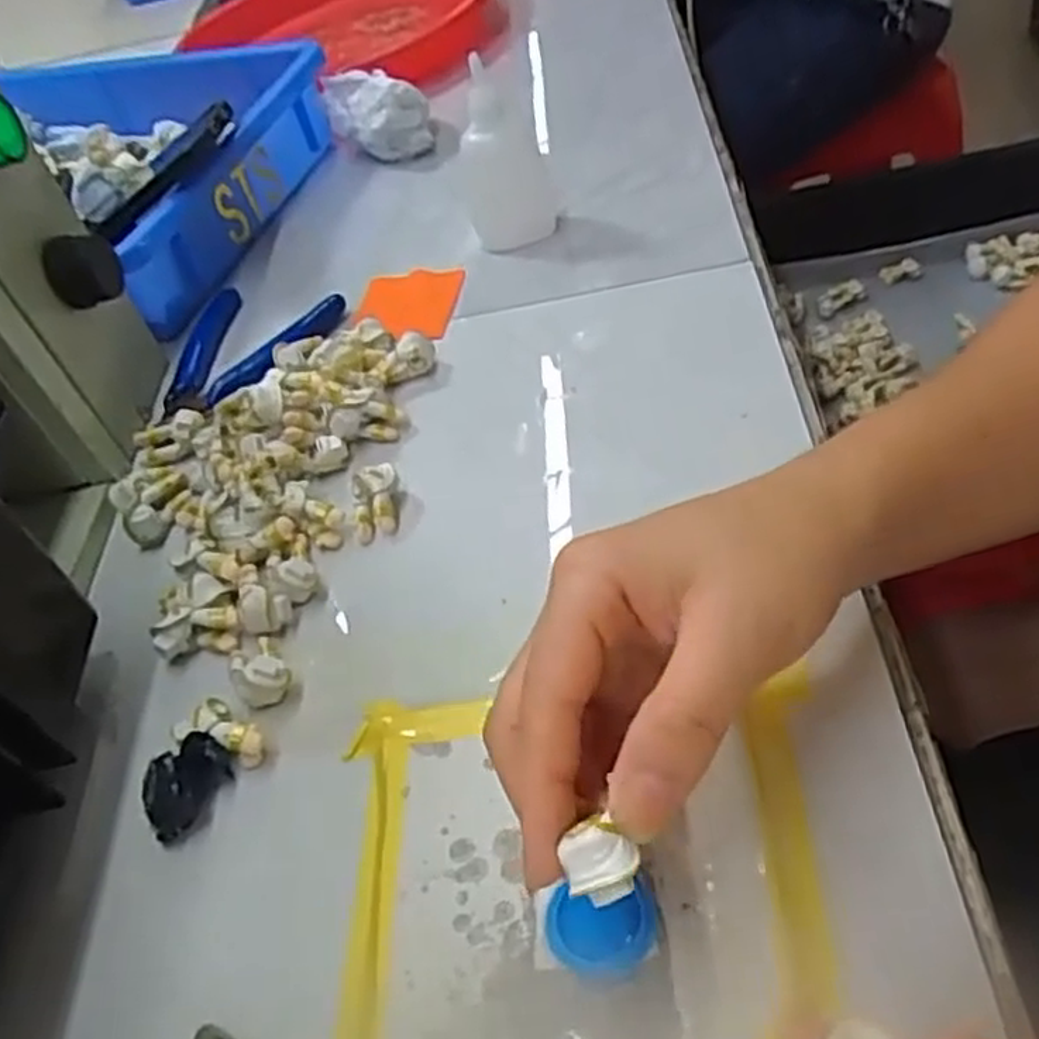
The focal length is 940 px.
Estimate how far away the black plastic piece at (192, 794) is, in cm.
30.8
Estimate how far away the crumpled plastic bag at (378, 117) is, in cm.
60.8
